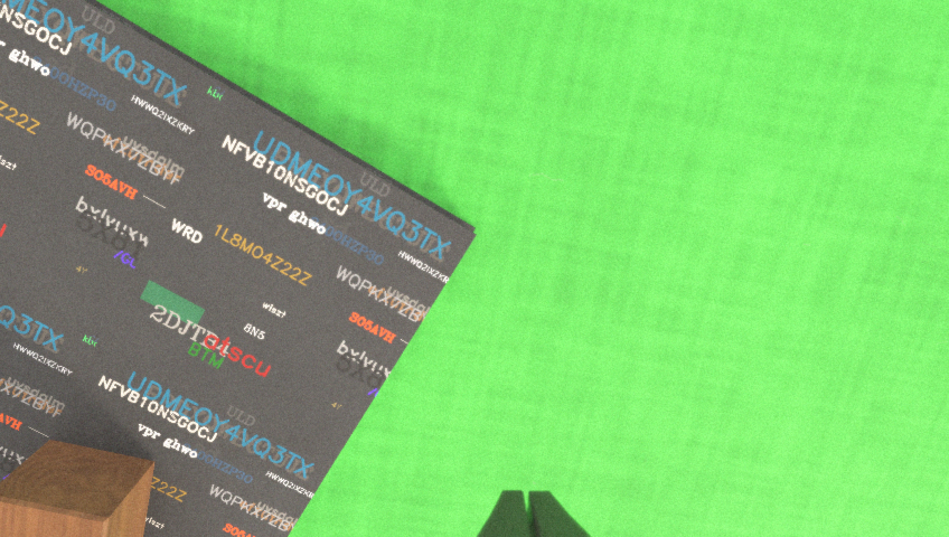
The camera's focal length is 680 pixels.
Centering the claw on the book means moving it 9.5cm to the left and 2.0cm up.
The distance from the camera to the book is 20.9cm.
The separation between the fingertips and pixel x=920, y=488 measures 20.4cm.
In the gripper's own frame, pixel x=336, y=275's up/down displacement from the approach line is 2.0cm up.
